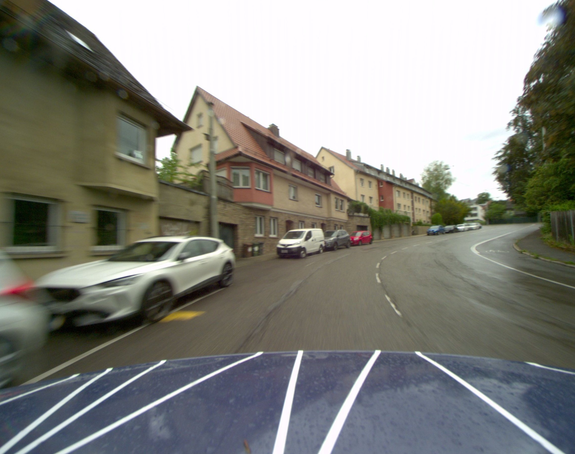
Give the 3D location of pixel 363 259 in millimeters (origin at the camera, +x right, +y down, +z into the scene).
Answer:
(4497, 1907, 13039)

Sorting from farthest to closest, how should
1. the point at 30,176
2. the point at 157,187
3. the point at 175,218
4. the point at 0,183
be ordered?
1. the point at 175,218
2. the point at 157,187
3. the point at 30,176
4. the point at 0,183

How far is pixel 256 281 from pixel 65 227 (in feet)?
17.6

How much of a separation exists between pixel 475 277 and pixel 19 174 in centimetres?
1321

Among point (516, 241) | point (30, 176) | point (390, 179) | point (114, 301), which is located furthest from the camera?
point (390, 179)

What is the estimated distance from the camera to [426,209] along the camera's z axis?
5698 cm

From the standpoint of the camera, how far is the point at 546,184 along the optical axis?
1472 centimetres

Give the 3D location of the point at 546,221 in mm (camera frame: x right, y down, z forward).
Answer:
(17824, -383, 14634)

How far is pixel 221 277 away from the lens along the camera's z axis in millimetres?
6437

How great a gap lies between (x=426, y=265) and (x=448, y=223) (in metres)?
46.8

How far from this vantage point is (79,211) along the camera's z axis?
6.68 m

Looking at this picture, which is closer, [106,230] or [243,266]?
[106,230]

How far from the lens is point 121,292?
372 centimetres

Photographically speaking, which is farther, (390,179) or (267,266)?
(390,179)

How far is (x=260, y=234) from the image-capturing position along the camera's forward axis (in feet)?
56.4

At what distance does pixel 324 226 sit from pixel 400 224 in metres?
17.2

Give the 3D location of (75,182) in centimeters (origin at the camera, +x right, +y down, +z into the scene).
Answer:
(-570, -120, 663)

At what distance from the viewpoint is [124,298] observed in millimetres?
3631

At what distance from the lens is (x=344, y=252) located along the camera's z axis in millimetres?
17259

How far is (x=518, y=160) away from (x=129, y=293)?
41.0m

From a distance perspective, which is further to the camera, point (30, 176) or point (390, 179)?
point (390, 179)

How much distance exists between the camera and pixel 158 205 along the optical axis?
956cm

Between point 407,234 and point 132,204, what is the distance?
124 feet
